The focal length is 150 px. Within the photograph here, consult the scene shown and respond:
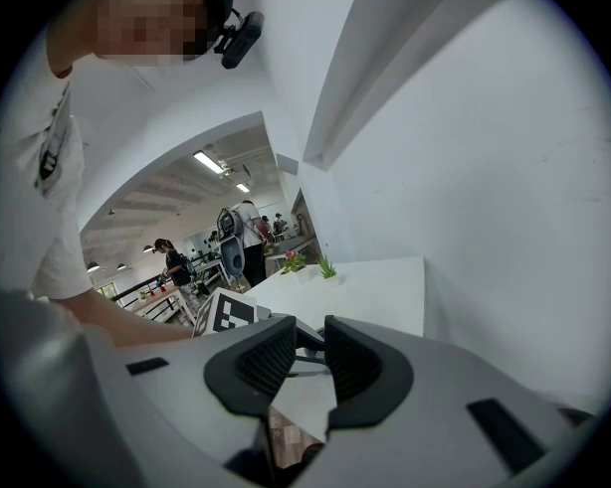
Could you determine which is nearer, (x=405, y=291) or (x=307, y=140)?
(x=405, y=291)

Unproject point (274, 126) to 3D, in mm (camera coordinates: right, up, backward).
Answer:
(-280, 1036, -1126)

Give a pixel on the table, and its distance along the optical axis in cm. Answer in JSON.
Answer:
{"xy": [375, 289], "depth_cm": 43.3}

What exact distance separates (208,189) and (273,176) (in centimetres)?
218.3

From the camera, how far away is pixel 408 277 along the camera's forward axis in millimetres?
413

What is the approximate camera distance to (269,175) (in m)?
4.369

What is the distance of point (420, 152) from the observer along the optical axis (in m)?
0.348

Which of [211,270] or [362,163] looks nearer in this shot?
[362,163]

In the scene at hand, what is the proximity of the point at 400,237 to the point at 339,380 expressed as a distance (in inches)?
25.75

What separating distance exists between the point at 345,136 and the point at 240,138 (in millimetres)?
3046

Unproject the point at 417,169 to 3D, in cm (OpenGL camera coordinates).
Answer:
(35.7, 24.1, -38.7)

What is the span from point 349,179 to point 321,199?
373 mm

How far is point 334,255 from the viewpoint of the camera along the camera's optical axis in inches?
50.47

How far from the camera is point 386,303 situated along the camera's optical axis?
0.354 meters

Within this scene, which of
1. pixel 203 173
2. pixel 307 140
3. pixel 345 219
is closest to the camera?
pixel 307 140

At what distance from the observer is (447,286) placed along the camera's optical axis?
0.394m

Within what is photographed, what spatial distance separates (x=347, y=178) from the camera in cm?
87.5

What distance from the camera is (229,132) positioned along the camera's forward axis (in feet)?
4.160
